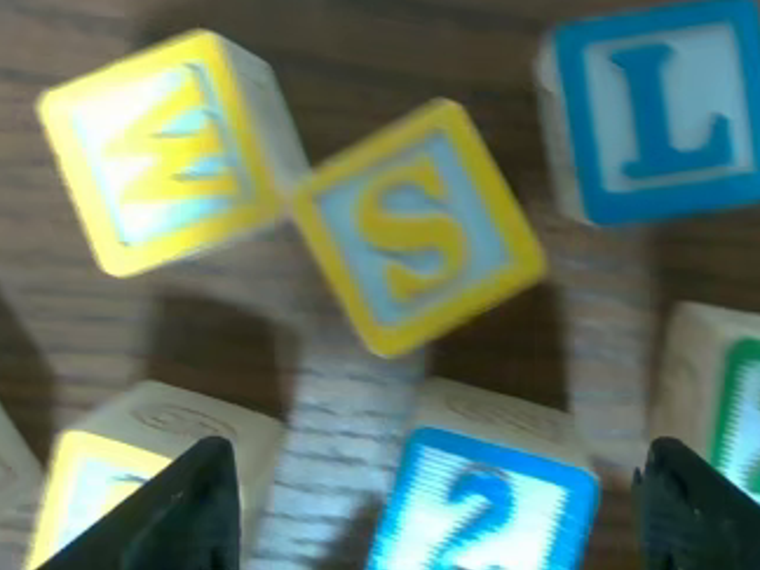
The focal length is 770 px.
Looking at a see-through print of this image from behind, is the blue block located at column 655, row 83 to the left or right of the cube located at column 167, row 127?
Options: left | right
left
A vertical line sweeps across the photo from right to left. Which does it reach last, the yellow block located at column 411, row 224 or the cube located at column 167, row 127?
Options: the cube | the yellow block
the cube
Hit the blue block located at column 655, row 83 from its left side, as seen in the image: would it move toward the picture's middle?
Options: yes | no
no
